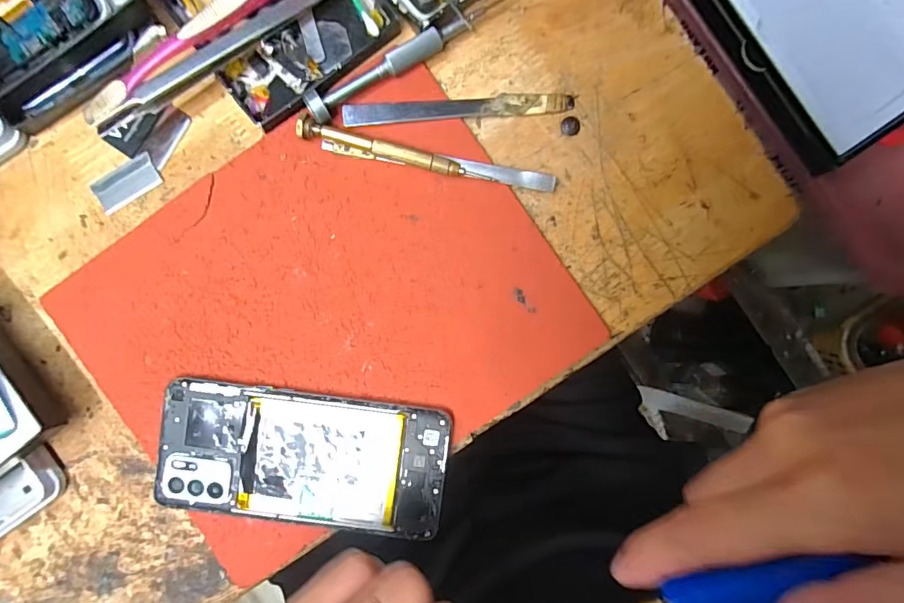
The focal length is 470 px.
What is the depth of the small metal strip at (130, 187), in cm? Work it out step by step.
Edges: (98, 201), (155, 166)
Physical span parallel to the image plane ≈ 3.8 cm
Span in pixels = √((155 - 98)² + (201 - 166)²) = 67 px
Distance from the camera = focal length · physical span / span in pixels = 470 · 3.8 / 67 = 26.7 cm
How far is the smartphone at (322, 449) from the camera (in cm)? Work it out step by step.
Edges: (160, 440), (446, 478)
Physical span parallel to the image plane ≈ 16.2 cm
Span in pixels = √((446 - 160)² + (478 - 440)²) = 289 px
Distance from the camera = focal length · physical span / span in pixels = 470 · 16.2 / 289 = 26.3 cm
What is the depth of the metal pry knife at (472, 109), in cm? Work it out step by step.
Edges: (341, 117), (575, 102)
Physical span parallel to the image plane ≈ 13.0 cm
Span in pixels = √((575 - 341)² + (117 - 102)²) = 234 px
Distance from the camera = focal length · physical span / span in pixels = 470 · 13.0 / 234 = 26.1 cm
